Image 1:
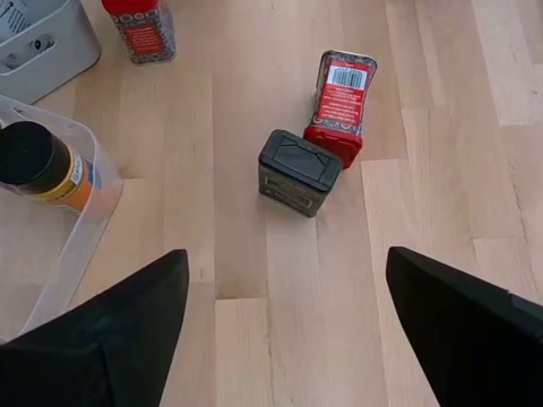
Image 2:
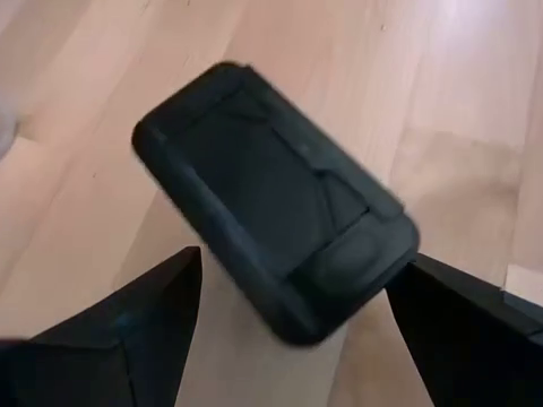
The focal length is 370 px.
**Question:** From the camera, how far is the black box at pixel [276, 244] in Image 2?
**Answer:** Around 6.8 cm.

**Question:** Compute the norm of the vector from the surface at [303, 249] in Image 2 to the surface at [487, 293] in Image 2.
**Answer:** Just about 4.0 cm.

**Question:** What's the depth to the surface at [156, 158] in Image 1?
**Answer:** I'd estimate 35.2 cm.

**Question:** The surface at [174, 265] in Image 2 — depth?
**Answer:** I'd estimate 9.1 cm.

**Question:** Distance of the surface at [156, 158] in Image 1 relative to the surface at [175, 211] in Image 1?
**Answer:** Estimated: 5.8 cm.

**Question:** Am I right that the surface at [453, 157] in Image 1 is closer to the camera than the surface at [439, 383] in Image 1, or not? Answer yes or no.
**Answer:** No

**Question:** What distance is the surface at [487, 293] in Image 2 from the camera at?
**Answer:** Somewhere near 7.7 cm.

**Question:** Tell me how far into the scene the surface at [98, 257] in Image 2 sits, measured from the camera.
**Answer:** I'd say 15.4 cm.

